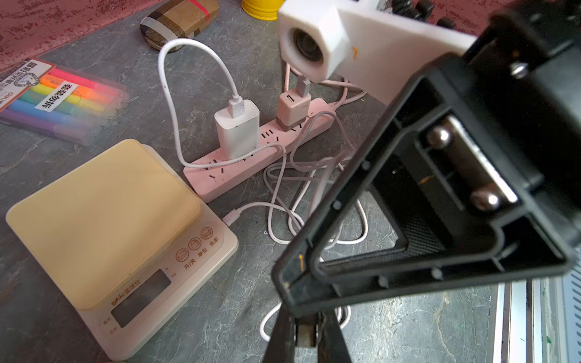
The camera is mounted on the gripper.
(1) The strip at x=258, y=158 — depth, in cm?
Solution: The depth is 30.5 cm.
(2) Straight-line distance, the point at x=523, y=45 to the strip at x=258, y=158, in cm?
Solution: Straight line: 26.8 cm.
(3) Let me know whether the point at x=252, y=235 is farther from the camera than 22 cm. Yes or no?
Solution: yes
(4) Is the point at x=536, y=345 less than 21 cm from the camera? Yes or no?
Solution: no
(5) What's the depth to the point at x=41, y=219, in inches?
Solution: 9.1 in.
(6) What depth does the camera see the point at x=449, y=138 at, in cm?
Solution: Its depth is about 6.7 cm.
